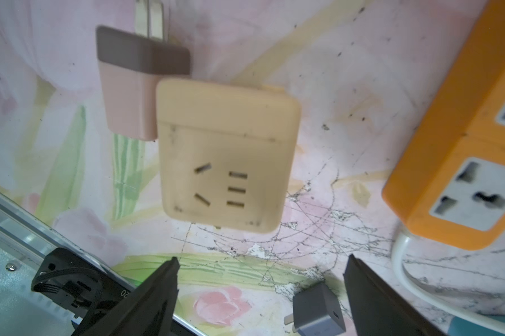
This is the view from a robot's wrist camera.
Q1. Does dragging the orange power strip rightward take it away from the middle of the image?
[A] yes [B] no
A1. [A] yes

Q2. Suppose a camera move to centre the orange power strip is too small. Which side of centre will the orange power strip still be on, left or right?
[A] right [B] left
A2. [A] right

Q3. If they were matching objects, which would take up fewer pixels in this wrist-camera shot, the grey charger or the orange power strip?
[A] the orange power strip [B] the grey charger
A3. [B] the grey charger

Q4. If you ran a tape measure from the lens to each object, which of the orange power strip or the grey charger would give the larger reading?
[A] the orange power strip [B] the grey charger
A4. [B] the grey charger

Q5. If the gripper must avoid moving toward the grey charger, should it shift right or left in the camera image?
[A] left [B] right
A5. [A] left

